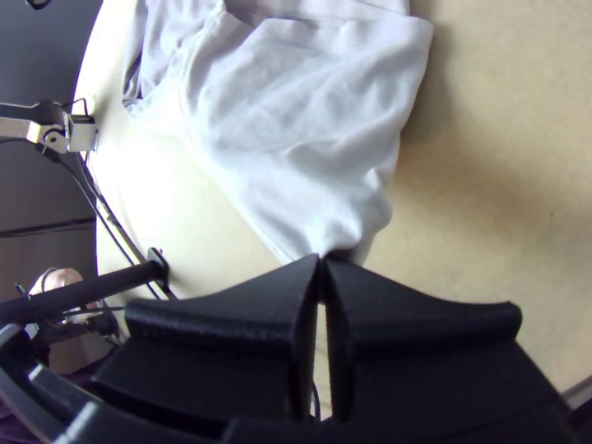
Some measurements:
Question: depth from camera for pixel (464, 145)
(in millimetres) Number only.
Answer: 144

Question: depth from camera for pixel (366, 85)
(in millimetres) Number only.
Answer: 148

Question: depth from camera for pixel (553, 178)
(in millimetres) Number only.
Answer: 116

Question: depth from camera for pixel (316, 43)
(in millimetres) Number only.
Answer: 168

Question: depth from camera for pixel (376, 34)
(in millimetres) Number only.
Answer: 144

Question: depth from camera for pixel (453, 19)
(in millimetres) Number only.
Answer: 125

